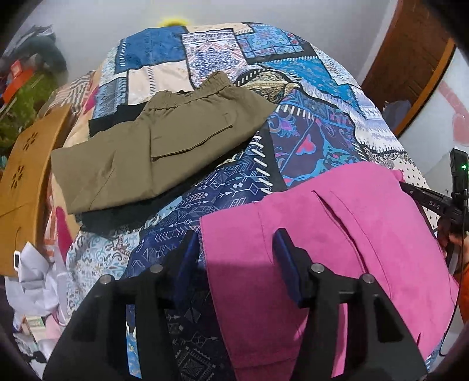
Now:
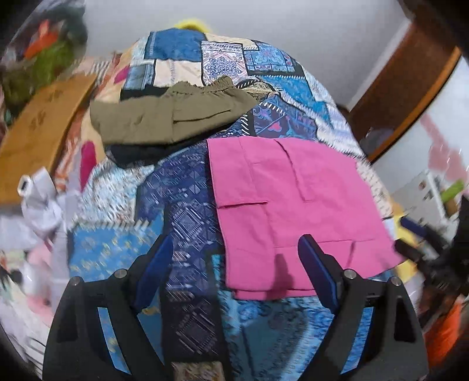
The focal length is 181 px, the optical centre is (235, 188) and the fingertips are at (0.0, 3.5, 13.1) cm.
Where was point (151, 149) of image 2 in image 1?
[131, 209]
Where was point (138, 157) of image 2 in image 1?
[117, 222]
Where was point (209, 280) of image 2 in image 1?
out of view
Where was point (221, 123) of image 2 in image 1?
[222, 150]
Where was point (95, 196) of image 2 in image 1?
[79, 285]
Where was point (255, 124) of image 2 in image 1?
[276, 151]
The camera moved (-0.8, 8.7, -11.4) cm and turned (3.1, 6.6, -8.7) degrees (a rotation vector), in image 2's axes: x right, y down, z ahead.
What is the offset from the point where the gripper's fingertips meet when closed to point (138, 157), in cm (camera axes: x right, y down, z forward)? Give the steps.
In image 1: (117, 222)
Lens distortion: too large to triangulate
Depth by eye ≈ 29.1 cm
Right of the camera ≈ -17.7 cm
Down from the camera ≈ -5.7 cm
From the fingertips = (right, down, depth) − fingertips = (-17.7, -5.7, 29.1) − (0.0, 3.5, 13.1) = (-17.7, -9.2, 16.0) cm
If I closed now, would that point be between the fingertips? no
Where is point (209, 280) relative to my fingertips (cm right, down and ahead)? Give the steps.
In image 1: out of view, so can't triangulate
Depth by eye ≈ 13.9 cm
Right of the camera ≈ -2.2 cm
Down from the camera ≈ 7.8 cm
From the fingertips = (right, down, depth) − fingertips = (-2.2, 7.8, 13.9) − (0.0, 3.5, 13.1) = (-2.2, 4.3, 0.8) cm
If I closed now, would that point be between the fingertips? no
